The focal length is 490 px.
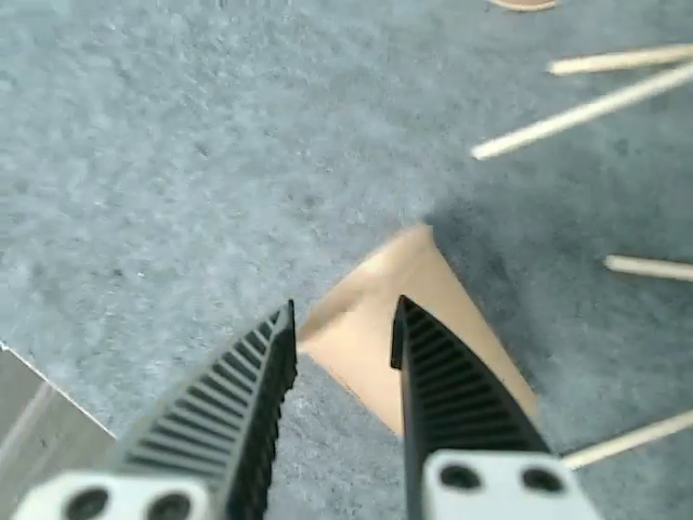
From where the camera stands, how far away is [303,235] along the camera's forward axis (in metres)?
0.232

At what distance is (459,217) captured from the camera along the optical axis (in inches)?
8.65

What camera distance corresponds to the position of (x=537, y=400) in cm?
22.3

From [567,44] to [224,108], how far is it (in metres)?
0.154

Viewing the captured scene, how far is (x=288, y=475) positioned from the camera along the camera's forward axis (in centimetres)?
24.7

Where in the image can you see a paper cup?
(433, 282)

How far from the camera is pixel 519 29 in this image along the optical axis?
0.209m

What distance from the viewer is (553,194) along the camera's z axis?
0.213 m

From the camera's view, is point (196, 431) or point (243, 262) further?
point (243, 262)

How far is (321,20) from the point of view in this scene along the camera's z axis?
22.3cm

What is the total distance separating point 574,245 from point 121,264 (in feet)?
0.708

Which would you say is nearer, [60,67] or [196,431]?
[196,431]

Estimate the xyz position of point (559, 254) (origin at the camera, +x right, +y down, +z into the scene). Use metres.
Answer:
(0.094, -0.004, 0.215)

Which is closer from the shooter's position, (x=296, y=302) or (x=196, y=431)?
(x=196, y=431)

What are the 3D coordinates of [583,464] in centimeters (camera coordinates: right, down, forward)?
(10.6, 9.0, 22.0)

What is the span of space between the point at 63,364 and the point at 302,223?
15.1 centimetres

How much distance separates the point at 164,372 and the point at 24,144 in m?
0.137

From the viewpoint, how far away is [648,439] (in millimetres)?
216
